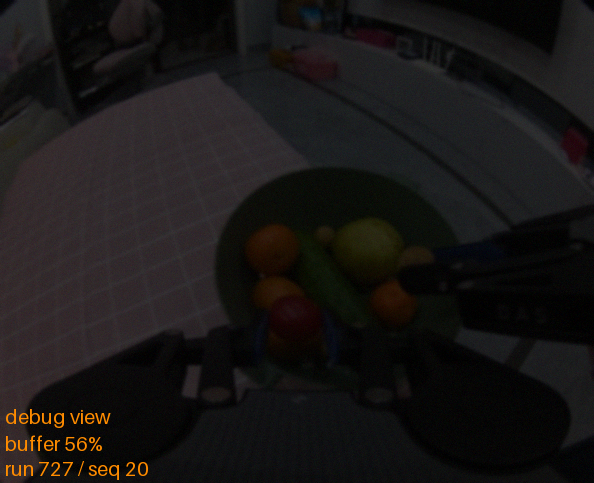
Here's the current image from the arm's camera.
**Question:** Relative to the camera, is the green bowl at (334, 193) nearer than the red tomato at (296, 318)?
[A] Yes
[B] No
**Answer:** [B]

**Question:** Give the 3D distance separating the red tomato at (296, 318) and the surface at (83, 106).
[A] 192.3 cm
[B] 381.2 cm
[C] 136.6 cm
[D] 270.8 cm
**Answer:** [D]

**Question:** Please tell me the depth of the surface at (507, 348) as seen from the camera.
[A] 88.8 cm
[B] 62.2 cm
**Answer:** [B]

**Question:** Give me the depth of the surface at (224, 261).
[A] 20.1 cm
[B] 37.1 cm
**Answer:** [A]

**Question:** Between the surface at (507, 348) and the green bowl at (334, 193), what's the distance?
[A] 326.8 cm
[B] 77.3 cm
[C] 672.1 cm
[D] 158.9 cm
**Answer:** [B]

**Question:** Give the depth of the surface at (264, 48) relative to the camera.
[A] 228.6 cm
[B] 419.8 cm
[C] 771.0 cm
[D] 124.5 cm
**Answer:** [A]

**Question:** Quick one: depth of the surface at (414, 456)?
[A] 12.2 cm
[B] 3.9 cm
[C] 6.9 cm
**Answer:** [B]

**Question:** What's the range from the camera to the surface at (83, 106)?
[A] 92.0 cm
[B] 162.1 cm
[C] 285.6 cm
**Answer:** [B]

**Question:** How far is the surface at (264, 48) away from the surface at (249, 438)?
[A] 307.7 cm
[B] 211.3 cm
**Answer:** [A]

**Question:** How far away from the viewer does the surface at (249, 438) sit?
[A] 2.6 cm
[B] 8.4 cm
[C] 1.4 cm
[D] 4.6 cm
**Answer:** [D]

